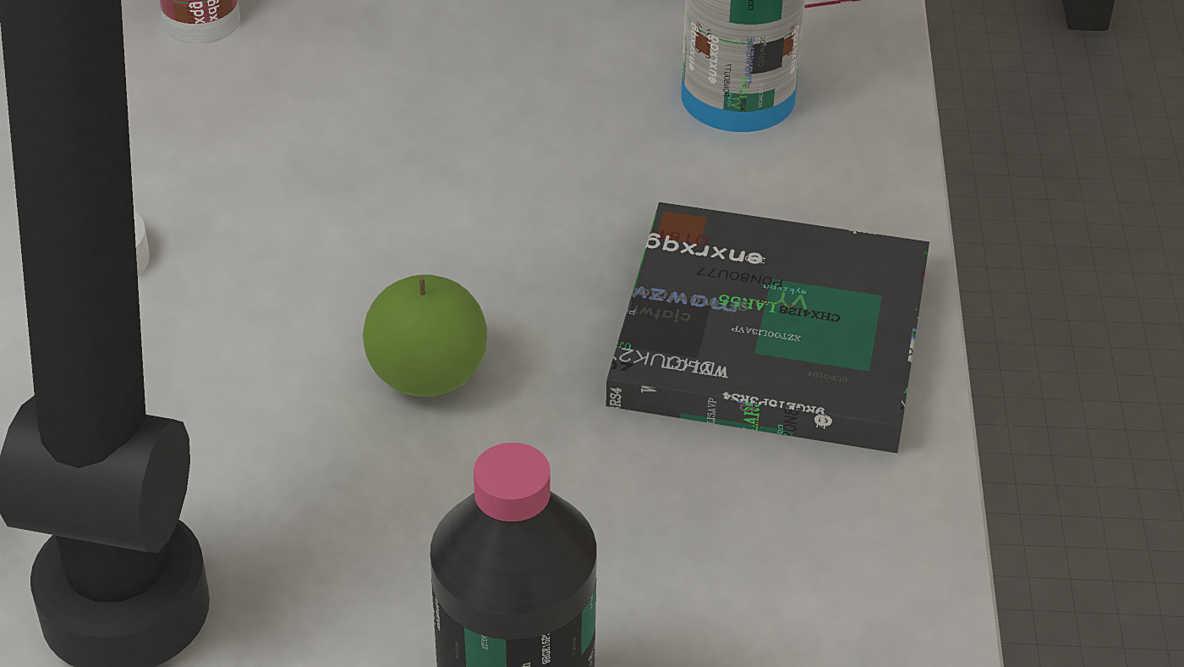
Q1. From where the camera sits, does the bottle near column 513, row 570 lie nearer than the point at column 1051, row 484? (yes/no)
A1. yes

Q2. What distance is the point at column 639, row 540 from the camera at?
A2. around 101.1 centimeters

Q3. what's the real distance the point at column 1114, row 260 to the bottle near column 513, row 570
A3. around 159.3 centimeters

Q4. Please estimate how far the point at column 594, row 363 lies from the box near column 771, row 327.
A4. around 9.2 centimeters

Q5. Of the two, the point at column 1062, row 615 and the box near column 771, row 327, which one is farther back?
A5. the point at column 1062, row 615

